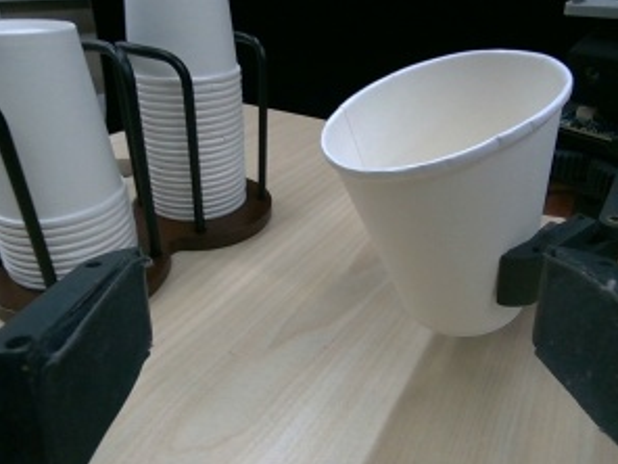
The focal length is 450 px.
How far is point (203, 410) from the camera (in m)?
0.20
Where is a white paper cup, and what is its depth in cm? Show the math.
Location: (441, 136)
Opposite edges: (403, 303), (460, 52)
Span in pixels = √((460 − 403)² + (303 − 52)²) = 257 px
Physical span ≈ 9.9 cm
Distance = focal length × physical span ÷ span in pixels = 450 × 9.9 ÷ 257 = 17.3 cm
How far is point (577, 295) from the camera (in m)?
0.08
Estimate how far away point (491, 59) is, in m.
0.17
